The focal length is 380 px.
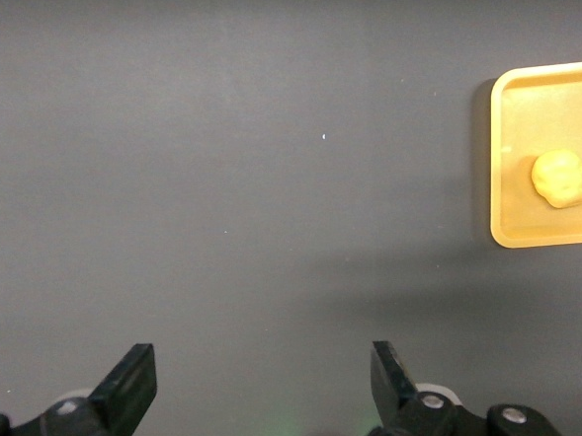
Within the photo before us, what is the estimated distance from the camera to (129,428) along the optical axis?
0.124 metres

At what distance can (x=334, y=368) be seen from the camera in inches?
25.93

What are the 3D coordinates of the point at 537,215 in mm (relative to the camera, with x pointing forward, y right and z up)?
(601, 388, 4)

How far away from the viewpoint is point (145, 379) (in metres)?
0.140

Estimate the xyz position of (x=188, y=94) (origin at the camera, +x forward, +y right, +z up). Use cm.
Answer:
(59.2, -15.9, 19.1)

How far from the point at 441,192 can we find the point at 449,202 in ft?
0.068

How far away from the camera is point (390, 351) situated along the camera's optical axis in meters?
0.138

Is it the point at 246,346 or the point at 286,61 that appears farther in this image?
the point at 246,346

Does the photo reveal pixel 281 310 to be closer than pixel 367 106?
No

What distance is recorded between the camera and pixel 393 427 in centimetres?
9.1

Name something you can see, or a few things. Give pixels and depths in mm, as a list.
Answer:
- tray (508, 161): 589 mm

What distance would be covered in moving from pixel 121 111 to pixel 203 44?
0.166 m

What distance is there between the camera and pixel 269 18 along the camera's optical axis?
570mm

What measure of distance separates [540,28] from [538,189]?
0.235 m

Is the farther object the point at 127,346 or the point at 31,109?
the point at 127,346

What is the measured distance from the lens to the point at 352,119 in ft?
1.935

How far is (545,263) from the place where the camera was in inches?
24.26

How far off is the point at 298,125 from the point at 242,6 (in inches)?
7.59
